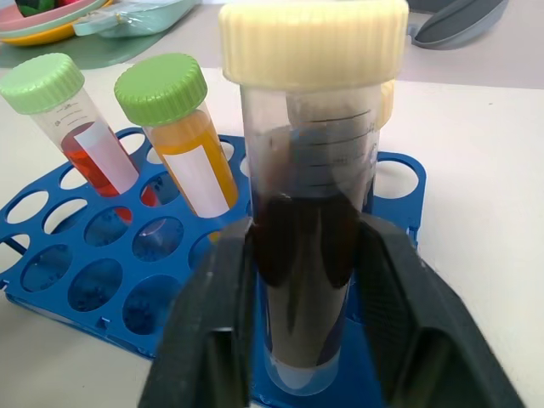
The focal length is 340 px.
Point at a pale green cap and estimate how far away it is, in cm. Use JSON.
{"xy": [163, 88], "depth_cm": 12.7}
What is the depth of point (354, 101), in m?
0.062
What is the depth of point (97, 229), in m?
0.189
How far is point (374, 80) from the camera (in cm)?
6.1
